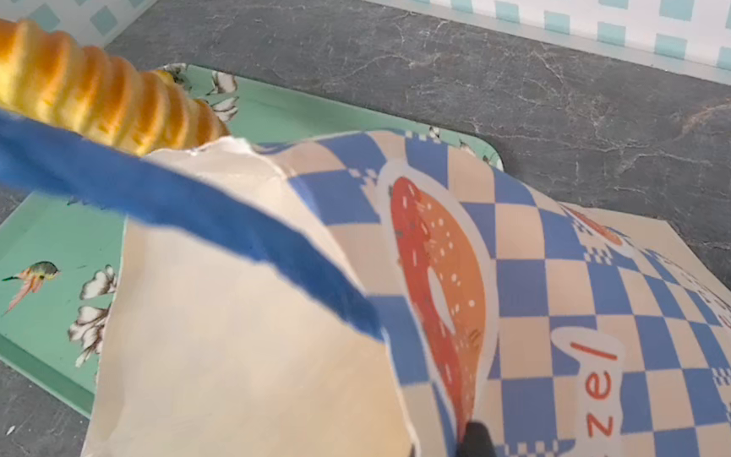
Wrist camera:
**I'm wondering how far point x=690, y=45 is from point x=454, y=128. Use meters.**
0.241 m

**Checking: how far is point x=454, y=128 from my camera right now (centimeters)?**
52.3 cm

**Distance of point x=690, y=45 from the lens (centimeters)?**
48.7 cm

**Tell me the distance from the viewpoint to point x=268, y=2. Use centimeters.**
71.8 cm

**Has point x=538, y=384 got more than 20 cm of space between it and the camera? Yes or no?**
no

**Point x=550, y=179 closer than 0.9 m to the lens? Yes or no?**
yes

